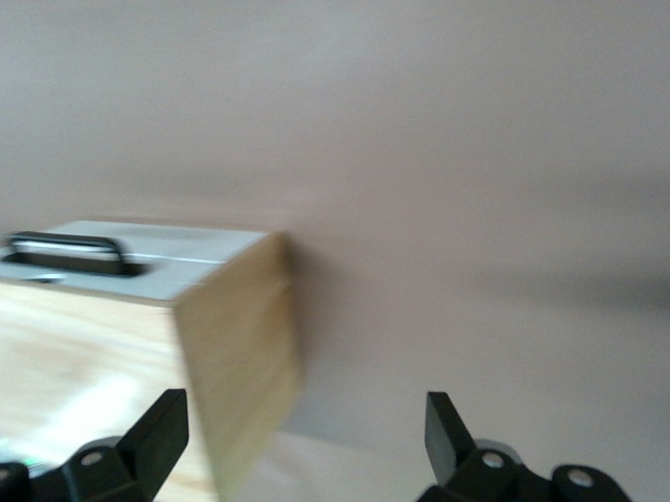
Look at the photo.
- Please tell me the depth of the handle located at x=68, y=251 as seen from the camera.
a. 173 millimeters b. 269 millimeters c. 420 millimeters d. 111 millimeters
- c
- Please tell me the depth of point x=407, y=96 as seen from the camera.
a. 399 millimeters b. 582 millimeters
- a
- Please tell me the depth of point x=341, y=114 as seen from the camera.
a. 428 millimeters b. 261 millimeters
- a
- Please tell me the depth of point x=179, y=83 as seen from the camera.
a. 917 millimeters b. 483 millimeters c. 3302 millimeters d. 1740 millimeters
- b
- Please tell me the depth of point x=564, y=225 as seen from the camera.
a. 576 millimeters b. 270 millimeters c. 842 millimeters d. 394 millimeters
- d
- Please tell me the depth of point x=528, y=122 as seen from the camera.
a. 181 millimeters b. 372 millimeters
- b
